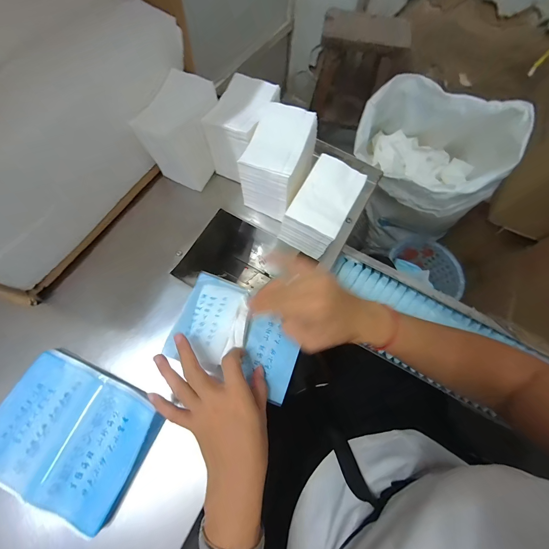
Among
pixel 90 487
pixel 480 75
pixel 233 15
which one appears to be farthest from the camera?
pixel 233 15

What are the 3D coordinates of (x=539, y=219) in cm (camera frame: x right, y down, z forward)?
(85.7, -17.8, 84.9)

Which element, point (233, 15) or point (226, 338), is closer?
point (226, 338)

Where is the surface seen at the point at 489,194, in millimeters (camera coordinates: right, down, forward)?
(468, -174, 573)

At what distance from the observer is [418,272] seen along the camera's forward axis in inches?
39.32

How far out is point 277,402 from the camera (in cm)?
31.2

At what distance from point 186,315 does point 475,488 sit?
31.6 cm

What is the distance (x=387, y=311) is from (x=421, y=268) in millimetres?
857

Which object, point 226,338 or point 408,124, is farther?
point 408,124

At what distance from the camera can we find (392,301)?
0.415m

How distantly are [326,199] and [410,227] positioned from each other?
2.224 ft

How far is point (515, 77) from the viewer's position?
106.7 cm

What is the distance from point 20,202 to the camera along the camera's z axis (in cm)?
31.5

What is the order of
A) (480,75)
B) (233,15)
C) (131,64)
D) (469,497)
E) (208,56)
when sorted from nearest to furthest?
(469,497) → (131,64) → (480,75) → (233,15) → (208,56)

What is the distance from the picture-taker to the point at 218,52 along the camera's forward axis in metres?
1.411

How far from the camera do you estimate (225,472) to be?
9.60 inches

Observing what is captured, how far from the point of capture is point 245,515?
23.3 cm

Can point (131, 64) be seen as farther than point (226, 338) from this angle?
Yes

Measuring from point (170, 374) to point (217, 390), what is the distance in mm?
57

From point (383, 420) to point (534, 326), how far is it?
16.89 inches

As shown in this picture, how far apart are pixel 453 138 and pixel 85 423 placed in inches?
39.65

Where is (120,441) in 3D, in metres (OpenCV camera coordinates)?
(-0.165, 0.180, 0.282)

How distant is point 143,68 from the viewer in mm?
365
